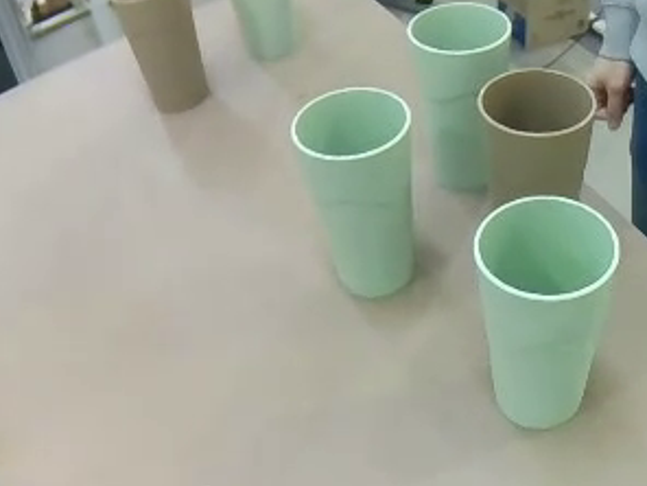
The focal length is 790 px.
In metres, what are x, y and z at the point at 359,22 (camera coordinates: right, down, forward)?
(0.040, -0.288, 0.999)

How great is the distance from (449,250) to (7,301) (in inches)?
17.34

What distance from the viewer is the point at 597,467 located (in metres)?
0.510

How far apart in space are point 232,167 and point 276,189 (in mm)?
69

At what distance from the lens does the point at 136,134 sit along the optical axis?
908 millimetres

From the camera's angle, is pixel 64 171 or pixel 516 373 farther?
pixel 64 171

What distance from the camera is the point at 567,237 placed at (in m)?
0.490

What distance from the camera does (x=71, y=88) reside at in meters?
1.024

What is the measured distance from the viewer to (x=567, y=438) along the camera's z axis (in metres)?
0.532

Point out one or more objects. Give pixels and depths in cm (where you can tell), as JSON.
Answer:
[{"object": "brown cup", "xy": [536, 134]}, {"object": "table", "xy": [145, 434], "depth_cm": 60.6}]

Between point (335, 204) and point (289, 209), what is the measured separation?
18.4cm

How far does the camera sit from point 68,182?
86.8 centimetres

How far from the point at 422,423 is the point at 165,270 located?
0.992 feet

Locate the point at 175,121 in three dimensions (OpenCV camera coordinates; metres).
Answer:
(-0.177, -0.145, 0.913)

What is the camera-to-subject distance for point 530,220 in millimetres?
491

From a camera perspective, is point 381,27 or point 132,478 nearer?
point 132,478

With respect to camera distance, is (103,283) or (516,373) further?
(103,283)

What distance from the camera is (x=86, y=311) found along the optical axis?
0.718m
